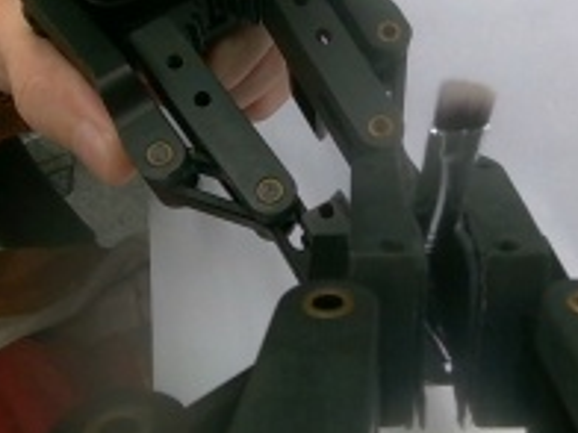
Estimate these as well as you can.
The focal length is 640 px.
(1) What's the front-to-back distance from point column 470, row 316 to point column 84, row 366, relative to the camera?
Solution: The distance from the camera to point column 84, row 366 exceeds that to point column 470, row 316 by 0.34 metres.
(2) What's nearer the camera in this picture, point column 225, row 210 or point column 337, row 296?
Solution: Between point column 225, row 210 and point column 337, row 296, the one closer to the camera is point column 337, row 296.
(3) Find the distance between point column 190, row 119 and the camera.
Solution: The distance between the camera and point column 190, row 119 comes out to 0.13 metres.
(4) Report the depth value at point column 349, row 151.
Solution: The z-distance from the camera to point column 349, row 151 is 0.14 metres.
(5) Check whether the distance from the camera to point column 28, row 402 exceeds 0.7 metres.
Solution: No
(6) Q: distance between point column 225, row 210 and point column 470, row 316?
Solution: The direct distance between point column 225, row 210 and point column 470, row 316 works out to 0.07 metres.
